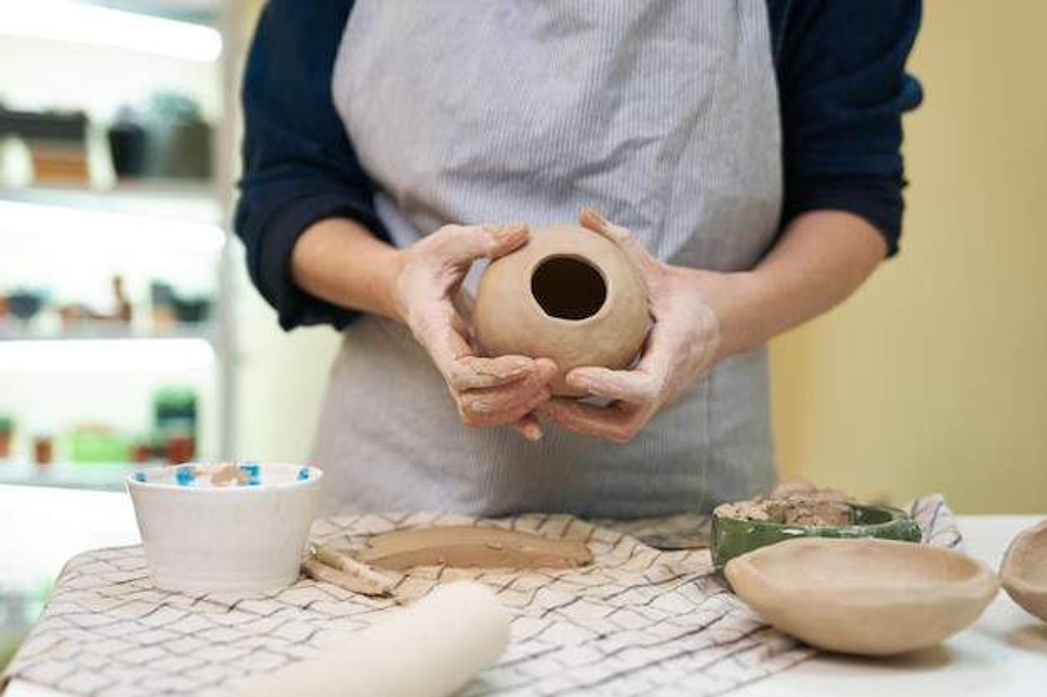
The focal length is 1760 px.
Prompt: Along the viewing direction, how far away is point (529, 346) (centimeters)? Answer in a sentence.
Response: The camera sees point (529, 346) at a depth of 123.0 centimeters.

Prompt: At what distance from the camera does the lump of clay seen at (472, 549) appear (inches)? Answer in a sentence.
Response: In camera coordinates, the lump of clay seen at (472, 549) has a depth of 49.0 inches.

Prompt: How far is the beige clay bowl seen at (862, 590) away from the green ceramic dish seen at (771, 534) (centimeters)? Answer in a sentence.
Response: The Euclidean distance from the beige clay bowl seen at (862, 590) to the green ceramic dish seen at (771, 534) measures 14.3 centimeters.

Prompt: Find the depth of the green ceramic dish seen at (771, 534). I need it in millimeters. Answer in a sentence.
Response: The depth of the green ceramic dish seen at (771, 534) is 1133 millimeters.

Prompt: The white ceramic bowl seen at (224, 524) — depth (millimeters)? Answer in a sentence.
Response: The camera is separated from the white ceramic bowl seen at (224, 524) by 1133 millimeters.

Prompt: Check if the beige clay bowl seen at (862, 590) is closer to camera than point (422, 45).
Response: Yes.

